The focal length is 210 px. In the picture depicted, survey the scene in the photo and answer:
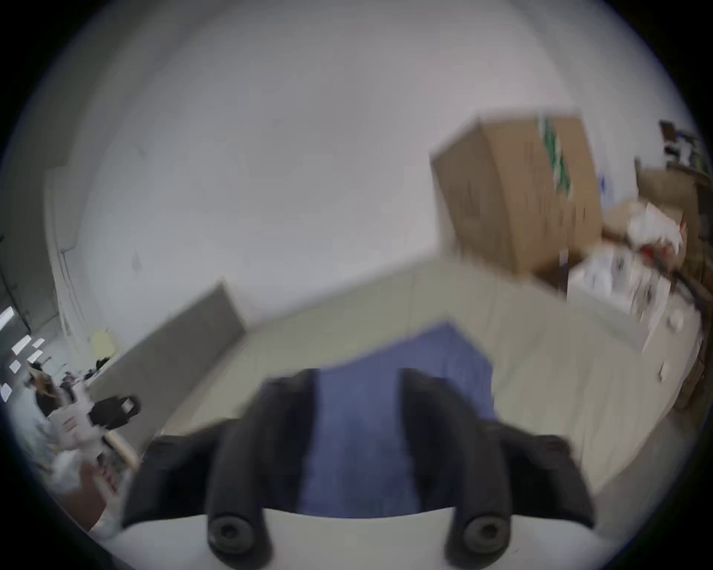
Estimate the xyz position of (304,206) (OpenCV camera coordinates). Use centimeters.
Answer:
(-30.0, -45.5, 113.3)

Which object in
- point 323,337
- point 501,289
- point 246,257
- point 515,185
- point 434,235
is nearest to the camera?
point 515,185

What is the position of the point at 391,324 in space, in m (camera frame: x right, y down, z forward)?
(0.131, 0.146, 0.774)

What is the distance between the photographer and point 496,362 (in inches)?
15.47

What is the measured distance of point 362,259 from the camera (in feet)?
3.951

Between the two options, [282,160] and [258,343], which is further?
[258,343]

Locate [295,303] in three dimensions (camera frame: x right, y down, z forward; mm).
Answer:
(-398, 119, 1341)

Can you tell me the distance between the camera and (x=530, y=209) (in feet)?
1.560

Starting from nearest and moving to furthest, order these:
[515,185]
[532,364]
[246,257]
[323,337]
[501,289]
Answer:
[532,364], [515,185], [501,289], [323,337], [246,257]

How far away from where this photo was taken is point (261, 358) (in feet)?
3.196

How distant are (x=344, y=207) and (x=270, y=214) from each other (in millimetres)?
462

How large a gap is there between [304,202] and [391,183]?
50.1cm

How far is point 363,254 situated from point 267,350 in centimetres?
76.3

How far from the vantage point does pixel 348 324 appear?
935 mm

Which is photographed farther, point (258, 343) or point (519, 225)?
point (258, 343)

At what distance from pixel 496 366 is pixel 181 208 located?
79.68 inches

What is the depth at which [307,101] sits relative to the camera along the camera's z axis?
900mm

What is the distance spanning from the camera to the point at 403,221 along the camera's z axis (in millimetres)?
1112

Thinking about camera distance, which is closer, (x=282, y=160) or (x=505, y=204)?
(x=505, y=204)

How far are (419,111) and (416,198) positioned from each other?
1.704 feet

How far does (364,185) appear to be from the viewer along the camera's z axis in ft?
3.498

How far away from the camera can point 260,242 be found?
1.231m

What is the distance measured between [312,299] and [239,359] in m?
0.599
